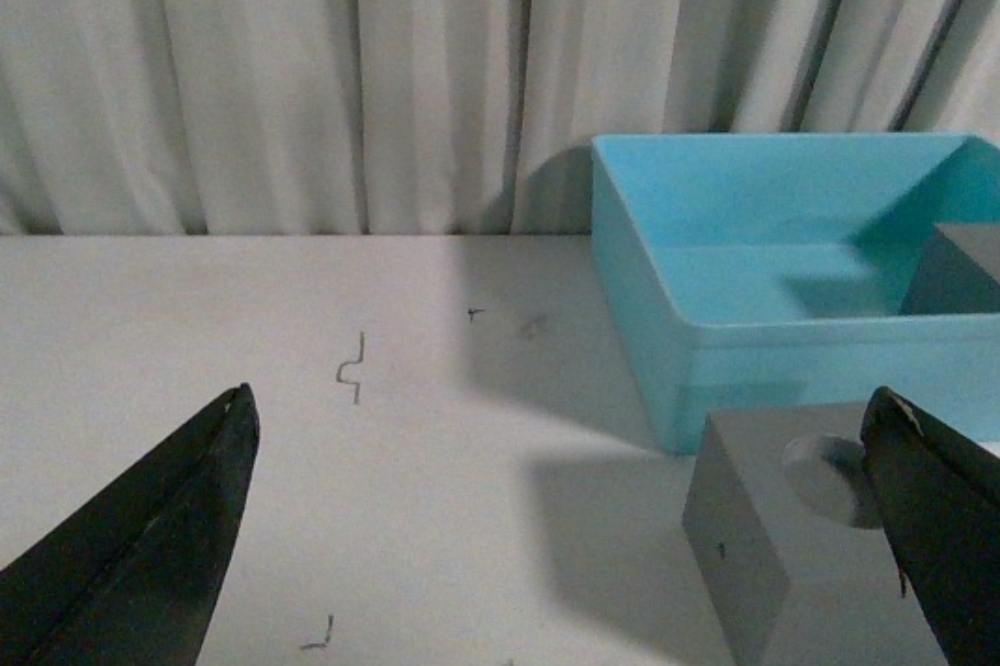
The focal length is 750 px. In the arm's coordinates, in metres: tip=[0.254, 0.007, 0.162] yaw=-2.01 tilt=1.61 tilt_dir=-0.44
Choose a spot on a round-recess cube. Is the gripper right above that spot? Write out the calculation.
Round-recess cube: at (805, 545)
Going straight down, the gripper lands: below the picture
Offset right in the picture ~ 0.125 m
Offset up in the picture ~ 0.116 m
Picture right, in the arm's axes = (cos(yaw), sin(yaw)) = (cos(-2.01), sin(-2.01)) = (-0.425, -0.905)
Picture up, in the arm's axes = (-sin(yaw), cos(yaw)) = (0.905, -0.425)
Move = offset right * picture right + offset up * picture up = 0.125 * (-0.425, -0.905) + 0.116 * (0.905, -0.425) = (0.052, -0.162) m
Target = tip + move = (0.254, 0.007) + (0.052, -0.162) = (0.306, -0.155) m
Distance to move = sqrt(0.052**2 + (-0.162)**2) = 0.170 m
Lined up (within 0.02 m)? 0.170 >= 0.02, so no
